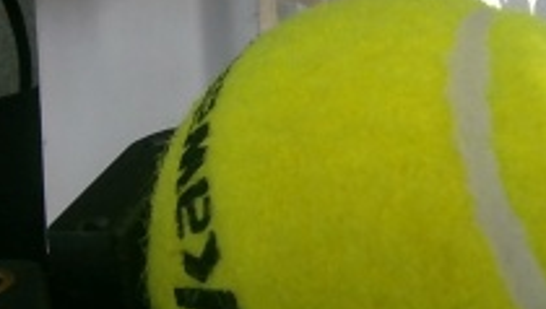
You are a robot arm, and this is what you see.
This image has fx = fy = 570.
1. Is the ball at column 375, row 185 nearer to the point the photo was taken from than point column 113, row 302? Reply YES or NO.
YES.
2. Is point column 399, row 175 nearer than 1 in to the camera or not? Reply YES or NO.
NO.
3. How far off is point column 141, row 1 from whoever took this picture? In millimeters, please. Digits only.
357
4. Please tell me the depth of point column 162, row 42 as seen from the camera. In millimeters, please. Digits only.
348
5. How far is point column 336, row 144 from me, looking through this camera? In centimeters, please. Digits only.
5.9
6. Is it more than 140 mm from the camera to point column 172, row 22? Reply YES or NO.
YES.
